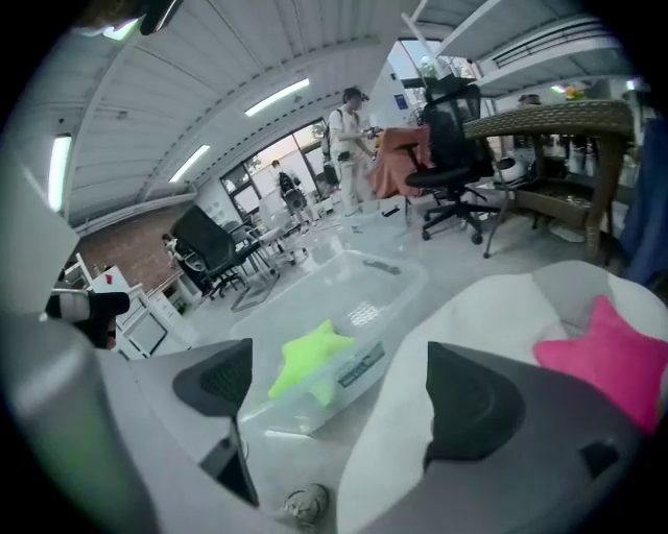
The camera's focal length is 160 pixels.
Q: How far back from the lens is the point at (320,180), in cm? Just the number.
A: 439
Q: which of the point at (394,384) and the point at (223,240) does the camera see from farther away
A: point at (223,240)
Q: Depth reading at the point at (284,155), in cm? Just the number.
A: 390
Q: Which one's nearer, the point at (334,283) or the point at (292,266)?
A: point at (334,283)
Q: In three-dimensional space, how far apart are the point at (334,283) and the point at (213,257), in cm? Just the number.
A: 125
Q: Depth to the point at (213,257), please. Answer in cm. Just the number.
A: 123
